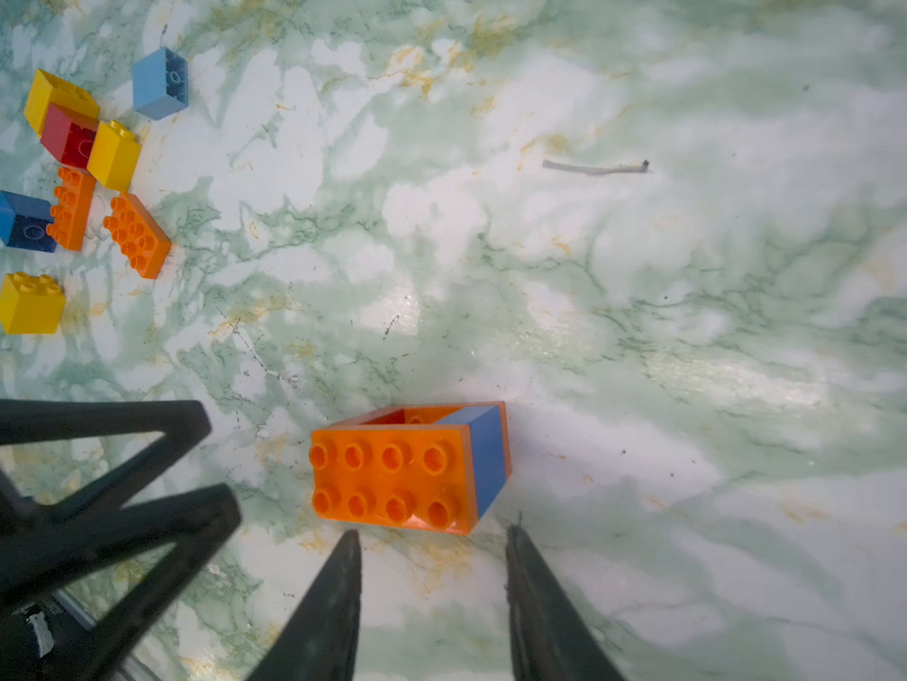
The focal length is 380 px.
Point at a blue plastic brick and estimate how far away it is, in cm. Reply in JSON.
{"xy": [160, 72], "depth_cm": 25.3}
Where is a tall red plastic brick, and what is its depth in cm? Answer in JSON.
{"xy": [69, 131], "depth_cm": 27.8}
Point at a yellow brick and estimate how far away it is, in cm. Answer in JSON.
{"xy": [31, 297], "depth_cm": 31.3}
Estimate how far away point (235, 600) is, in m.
0.240
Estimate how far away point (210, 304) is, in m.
0.251
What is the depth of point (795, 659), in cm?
13.1
